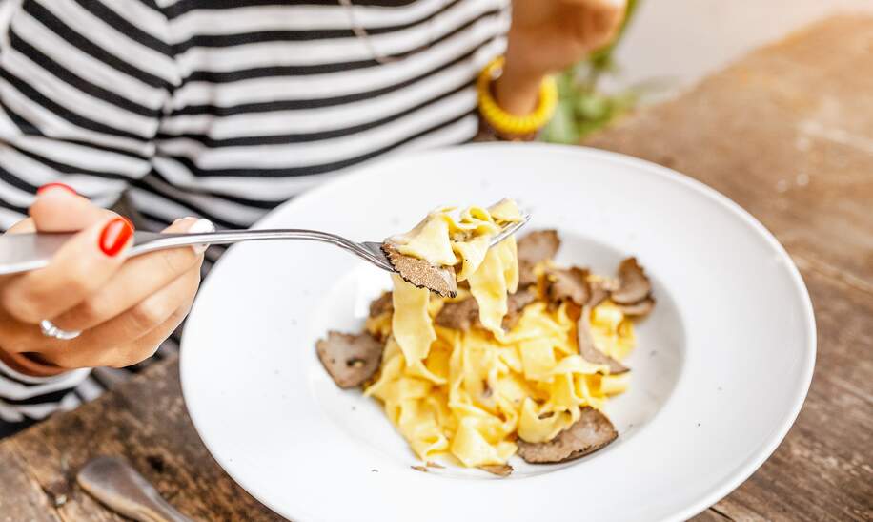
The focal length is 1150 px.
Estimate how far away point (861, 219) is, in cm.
72.2
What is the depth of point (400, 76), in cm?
76.1
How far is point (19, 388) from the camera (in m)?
0.637
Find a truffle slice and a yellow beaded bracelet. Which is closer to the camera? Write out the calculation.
Truffle slice: pixel (572, 440), depth ≈ 55.2 cm
Yellow beaded bracelet: pixel (508, 118), depth ≈ 80.3 cm
Compare the depths: 55.2 < 80.3
Closer to the camera: truffle slice
